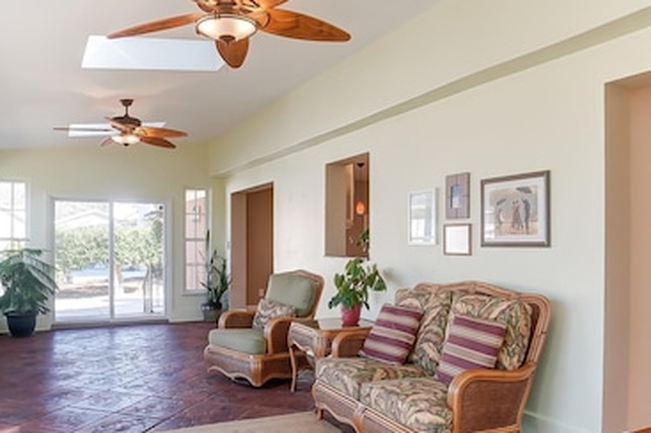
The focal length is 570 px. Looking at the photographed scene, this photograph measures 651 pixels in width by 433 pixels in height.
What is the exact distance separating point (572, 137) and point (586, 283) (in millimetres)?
863

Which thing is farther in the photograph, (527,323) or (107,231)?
(107,231)

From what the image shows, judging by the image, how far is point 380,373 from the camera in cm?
365

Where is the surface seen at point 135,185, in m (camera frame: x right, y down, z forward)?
(-3.06, -0.49, 9.27)

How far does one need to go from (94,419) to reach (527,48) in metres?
3.94

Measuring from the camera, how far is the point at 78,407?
4.54m

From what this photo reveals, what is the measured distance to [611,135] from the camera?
3.21 m

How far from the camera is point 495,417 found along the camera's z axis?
123 inches

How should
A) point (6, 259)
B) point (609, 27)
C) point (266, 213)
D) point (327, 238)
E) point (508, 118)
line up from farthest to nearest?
point (266, 213) > point (6, 259) > point (327, 238) > point (508, 118) > point (609, 27)

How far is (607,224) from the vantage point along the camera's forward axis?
318 cm

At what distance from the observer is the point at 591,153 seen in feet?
10.6

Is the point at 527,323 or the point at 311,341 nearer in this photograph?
the point at 527,323

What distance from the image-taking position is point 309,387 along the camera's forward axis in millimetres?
5177

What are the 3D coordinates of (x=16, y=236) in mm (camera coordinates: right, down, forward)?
(-4626, 316, 8615)

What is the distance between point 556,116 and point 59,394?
14.9 ft

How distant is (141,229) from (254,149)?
2959 mm

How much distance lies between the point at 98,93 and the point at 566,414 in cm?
501

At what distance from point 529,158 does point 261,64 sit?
2.70 meters

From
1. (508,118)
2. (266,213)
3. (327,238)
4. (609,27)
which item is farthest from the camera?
(266,213)

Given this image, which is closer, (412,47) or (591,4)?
(591,4)

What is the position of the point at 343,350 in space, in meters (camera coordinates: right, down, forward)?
(0.14, 1.02, 4.29)

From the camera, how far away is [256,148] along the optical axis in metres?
7.53

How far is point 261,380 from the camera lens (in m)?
5.07
